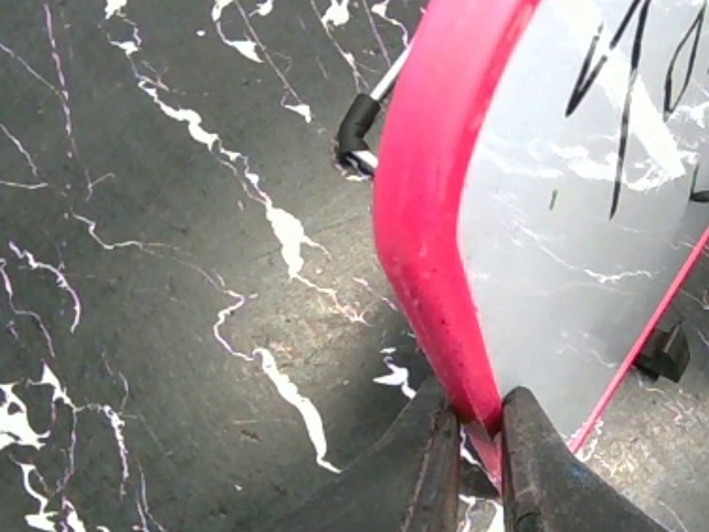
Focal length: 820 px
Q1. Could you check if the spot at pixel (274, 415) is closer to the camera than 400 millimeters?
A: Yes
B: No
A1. A

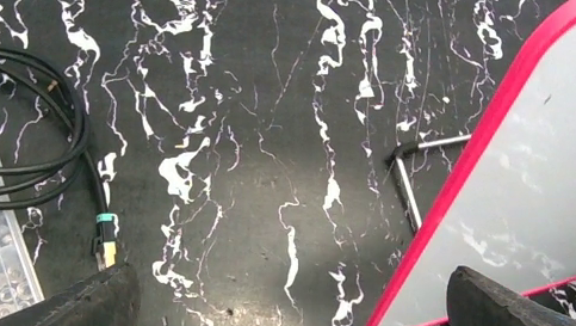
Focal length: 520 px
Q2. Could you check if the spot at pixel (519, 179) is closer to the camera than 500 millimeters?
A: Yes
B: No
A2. A

